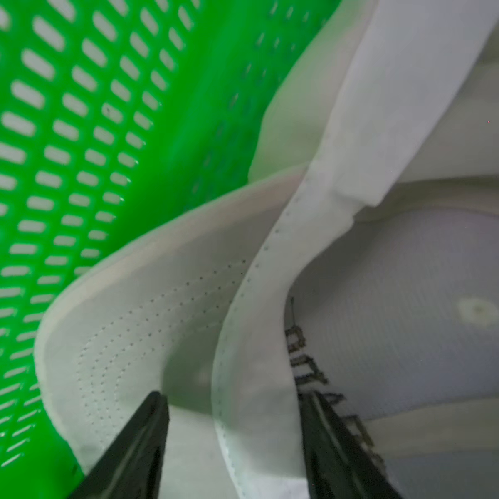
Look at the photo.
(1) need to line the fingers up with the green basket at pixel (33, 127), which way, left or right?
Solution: Left.
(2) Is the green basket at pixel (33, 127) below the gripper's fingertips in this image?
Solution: No.
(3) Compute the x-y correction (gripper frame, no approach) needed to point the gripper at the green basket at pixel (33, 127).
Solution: 5.3cm to the left / 8.1cm up.
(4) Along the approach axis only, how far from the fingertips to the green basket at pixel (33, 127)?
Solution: 1.8cm.
